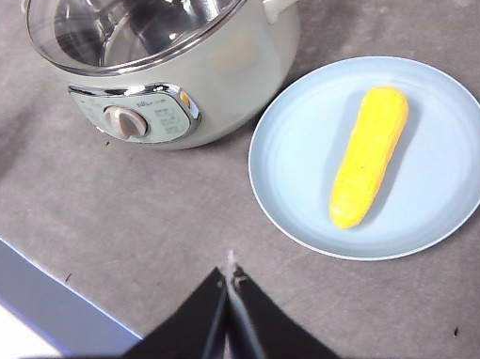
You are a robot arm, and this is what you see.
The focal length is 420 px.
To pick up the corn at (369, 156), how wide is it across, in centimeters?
About 3.5 cm across.
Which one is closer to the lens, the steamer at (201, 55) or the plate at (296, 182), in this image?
That would be the steamer.
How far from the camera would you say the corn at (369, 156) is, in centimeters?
About 34.5 cm from the camera.
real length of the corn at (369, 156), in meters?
Roughly 0.129 m.
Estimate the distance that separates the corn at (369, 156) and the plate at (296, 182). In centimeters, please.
Straight line: 7.2 cm.
